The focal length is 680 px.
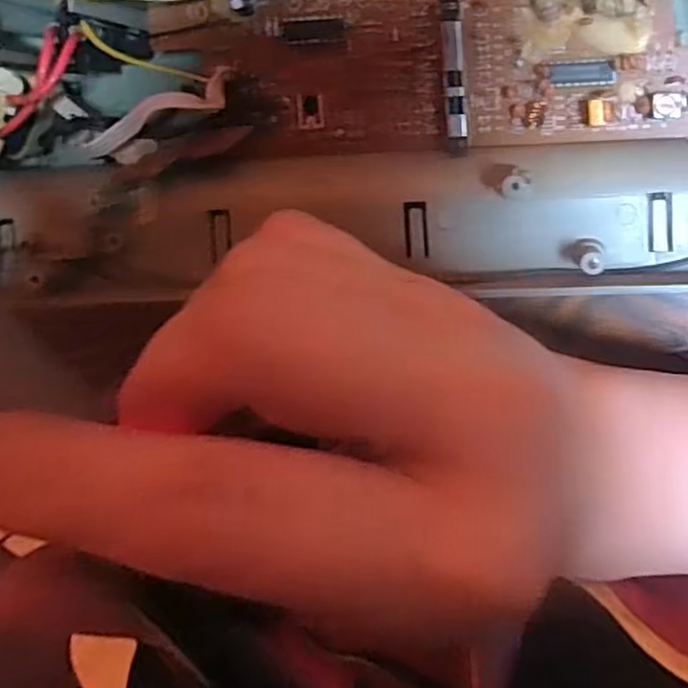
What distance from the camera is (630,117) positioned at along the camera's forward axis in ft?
0.607

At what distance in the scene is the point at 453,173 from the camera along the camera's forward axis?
193 mm

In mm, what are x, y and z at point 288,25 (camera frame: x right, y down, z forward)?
(-18, -99, 201)

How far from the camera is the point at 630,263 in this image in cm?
18.3

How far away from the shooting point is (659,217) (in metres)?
0.178

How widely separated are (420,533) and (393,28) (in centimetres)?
15.4

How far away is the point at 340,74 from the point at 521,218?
7.4cm

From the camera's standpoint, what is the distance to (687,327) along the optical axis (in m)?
0.222

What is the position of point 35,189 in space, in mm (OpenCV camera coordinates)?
(-94, -51, 228)

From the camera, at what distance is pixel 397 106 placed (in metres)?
0.203

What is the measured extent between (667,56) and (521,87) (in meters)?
0.044

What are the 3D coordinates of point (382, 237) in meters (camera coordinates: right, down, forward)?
(0.012, -0.033, 0.202)

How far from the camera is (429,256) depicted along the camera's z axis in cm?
19.8

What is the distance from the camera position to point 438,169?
0.639ft

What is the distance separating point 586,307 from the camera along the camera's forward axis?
0.749 feet
